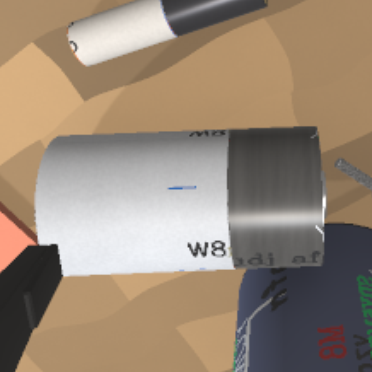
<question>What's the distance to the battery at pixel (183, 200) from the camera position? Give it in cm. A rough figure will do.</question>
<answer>Close to 13 centimeters.</answer>
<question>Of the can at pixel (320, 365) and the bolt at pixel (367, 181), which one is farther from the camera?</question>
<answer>The farther one is the bolt.</answer>
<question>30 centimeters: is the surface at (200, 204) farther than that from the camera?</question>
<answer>No</answer>
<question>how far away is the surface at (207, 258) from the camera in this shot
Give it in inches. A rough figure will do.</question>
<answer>The depth is 5 inches.</answer>
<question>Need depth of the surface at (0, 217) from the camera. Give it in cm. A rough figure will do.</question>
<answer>Close to 17 centimeters.</answer>
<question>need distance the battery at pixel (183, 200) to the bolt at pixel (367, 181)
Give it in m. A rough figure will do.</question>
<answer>approx 0.05 meters</answer>
